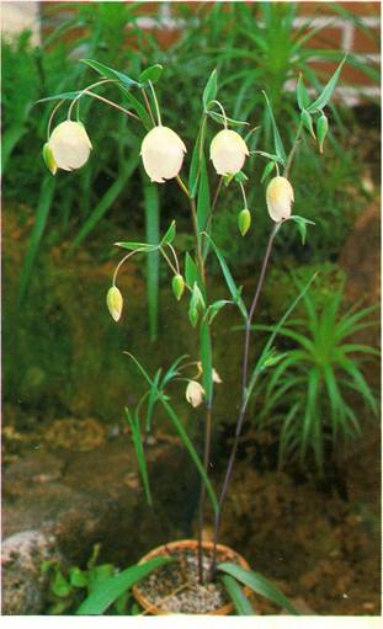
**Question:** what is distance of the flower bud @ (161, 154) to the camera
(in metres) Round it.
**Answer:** 1.19 m

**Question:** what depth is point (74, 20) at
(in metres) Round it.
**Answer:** 1.70 m

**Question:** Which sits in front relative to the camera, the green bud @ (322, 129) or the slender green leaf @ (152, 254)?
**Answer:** the green bud

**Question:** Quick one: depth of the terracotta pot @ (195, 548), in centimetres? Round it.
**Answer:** 157 cm

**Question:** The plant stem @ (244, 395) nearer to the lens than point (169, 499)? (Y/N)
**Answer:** Y

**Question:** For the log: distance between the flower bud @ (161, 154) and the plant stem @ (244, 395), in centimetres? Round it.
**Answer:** 35 cm

